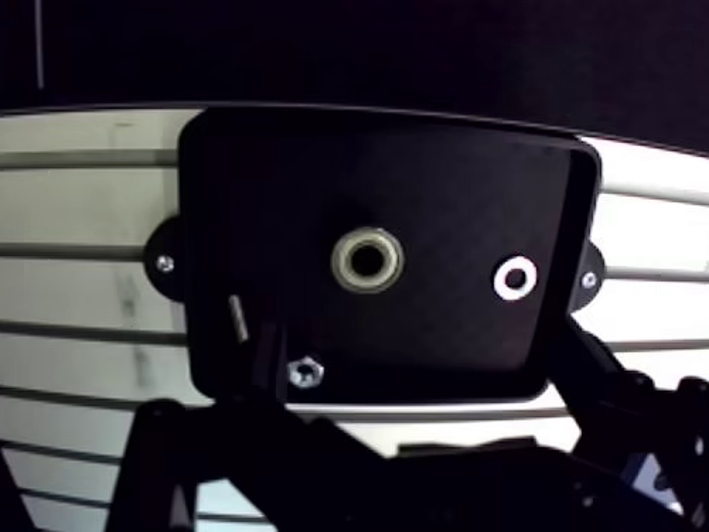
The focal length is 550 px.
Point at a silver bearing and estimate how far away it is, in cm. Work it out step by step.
Location: (371, 242)
Opposite edges: (331, 261), (404, 261)
Span in pixels = 404 - 331 = 73 px
Actual span ≈ 3.5 cm
Depth = focal length × actual span / span in pixels = 550 × 3.5 / 73 = 26.4 cm
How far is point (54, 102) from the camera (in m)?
0.236
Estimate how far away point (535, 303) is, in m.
0.280
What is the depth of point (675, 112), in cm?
24.3
